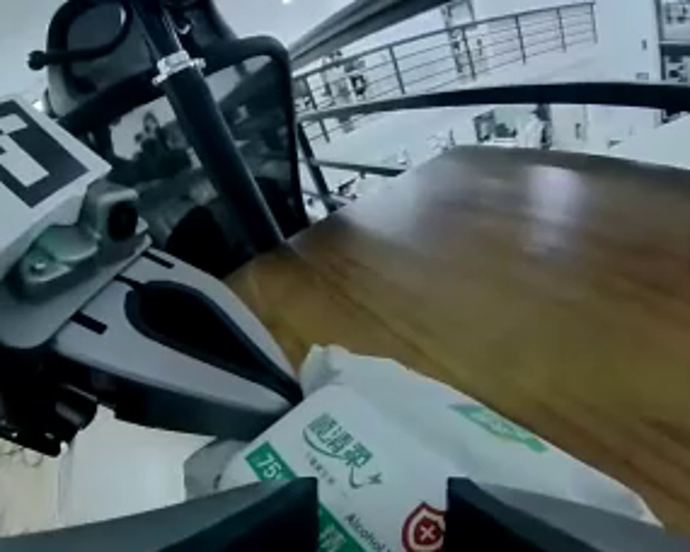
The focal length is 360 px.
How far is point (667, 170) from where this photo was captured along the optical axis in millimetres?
276

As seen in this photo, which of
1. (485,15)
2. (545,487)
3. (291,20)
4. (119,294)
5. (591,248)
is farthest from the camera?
(485,15)

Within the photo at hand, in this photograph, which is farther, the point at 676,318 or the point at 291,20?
the point at 291,20

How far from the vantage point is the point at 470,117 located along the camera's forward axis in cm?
518.1

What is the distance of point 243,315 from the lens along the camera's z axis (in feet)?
0.625

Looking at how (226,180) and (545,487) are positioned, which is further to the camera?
(226,180)

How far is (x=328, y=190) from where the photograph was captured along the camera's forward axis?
1551 mm

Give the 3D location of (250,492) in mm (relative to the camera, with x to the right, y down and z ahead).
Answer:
(-25, 54, 83)

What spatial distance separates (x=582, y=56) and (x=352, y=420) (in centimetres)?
722.4

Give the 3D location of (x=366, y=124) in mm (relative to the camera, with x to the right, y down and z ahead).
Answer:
(270, -2053, 4810)

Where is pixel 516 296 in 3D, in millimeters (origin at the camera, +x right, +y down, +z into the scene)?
(113, 13, 226)

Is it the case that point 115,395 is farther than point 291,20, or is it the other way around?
point 291,20

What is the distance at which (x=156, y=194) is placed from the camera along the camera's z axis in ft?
1.985

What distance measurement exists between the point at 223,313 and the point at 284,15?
4.914 m

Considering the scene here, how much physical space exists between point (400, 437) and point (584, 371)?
0.364ft

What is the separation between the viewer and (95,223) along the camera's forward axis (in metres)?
0.147

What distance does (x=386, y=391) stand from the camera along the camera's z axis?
0.146m

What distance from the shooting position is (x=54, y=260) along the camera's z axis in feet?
0.417

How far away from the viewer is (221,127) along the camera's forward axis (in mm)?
424

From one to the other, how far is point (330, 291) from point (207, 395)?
0.620 feet

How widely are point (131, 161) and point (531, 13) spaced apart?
250.65 inches

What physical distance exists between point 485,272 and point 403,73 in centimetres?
529.1

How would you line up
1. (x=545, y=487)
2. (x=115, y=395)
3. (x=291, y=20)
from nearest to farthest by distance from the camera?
(x=545, y=487), (x=115, y=395), (x=291, y=20)
